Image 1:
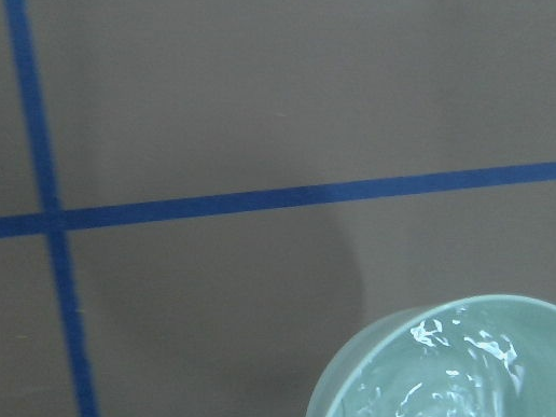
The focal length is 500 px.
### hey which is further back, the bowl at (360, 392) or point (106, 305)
point (106, 305)

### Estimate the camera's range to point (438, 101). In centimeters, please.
27.3

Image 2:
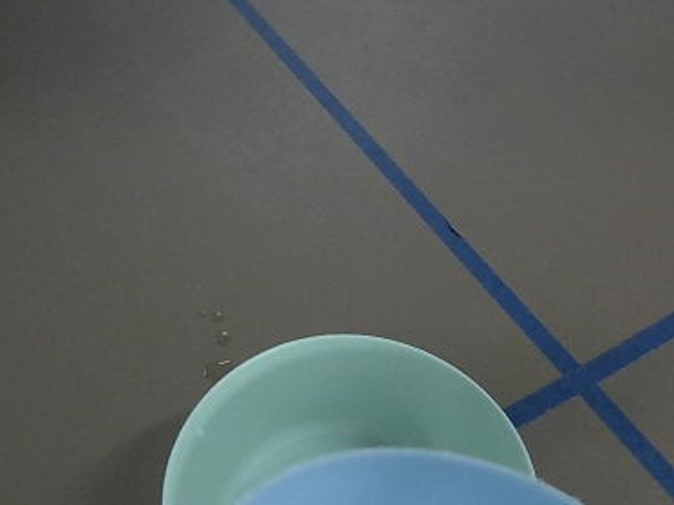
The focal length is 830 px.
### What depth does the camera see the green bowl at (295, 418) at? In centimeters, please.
30.8

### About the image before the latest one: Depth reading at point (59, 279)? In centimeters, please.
24.7

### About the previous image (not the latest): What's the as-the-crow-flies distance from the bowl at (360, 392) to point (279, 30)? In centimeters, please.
17.9

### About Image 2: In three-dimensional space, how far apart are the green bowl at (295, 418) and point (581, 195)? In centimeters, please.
20.0

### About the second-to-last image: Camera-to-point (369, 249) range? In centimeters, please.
27.1

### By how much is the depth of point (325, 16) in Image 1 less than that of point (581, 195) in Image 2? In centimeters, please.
15.9

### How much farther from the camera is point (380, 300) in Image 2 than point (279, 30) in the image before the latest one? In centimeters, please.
11.1

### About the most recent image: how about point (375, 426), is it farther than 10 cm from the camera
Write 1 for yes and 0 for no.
1

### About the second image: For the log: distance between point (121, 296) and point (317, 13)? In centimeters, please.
23.6

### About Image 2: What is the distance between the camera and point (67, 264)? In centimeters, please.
37.1

